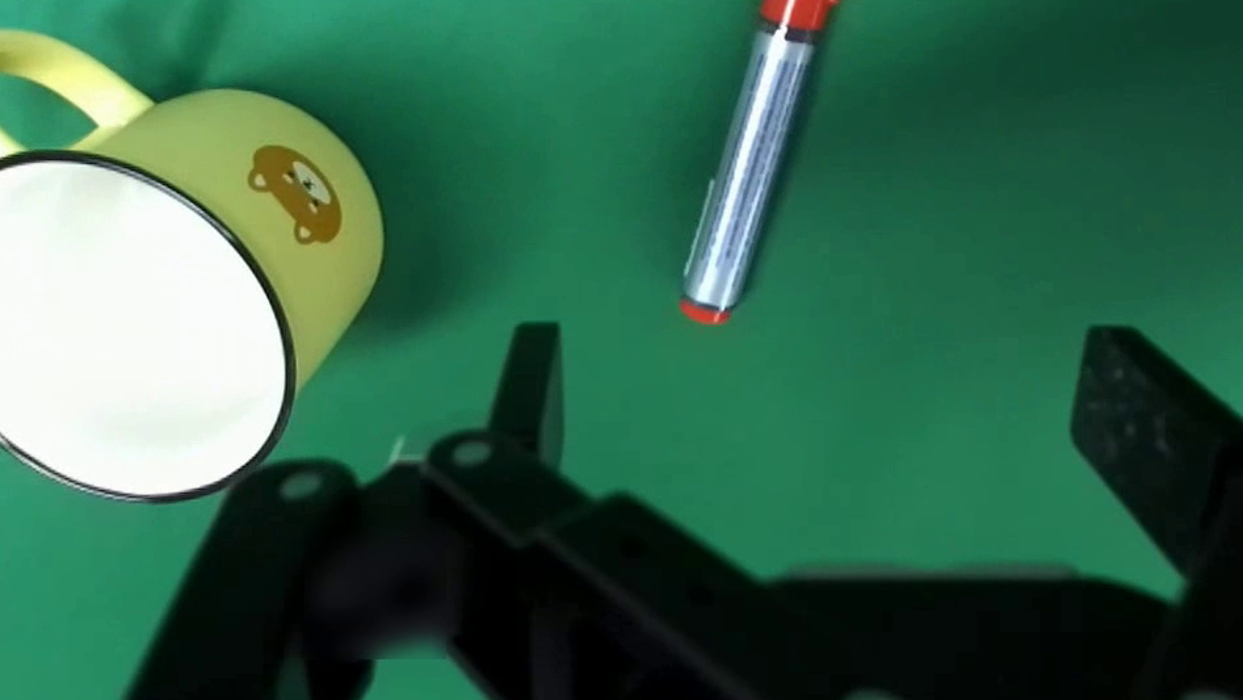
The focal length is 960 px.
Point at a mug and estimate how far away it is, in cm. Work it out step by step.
Position in the image: (147, 260)
Endpoints: (64, 482), (168, 100)
Apparent size = √((168 - 64)² + (482 - 100)²) = 396 px
True size ≈ 10.3 cm
Distance = focal length · true size / apparent size = 960 · 10.3 / 396 = 25.0 cm
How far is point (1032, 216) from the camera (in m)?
0.286
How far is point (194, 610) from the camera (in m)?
0.089
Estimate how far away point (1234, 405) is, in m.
0.304
